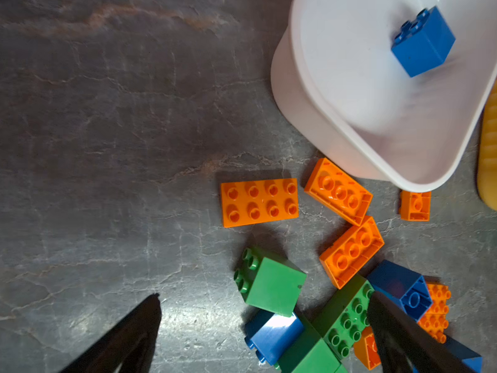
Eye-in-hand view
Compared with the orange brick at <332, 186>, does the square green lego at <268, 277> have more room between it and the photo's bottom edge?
no
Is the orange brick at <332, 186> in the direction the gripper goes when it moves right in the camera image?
yes
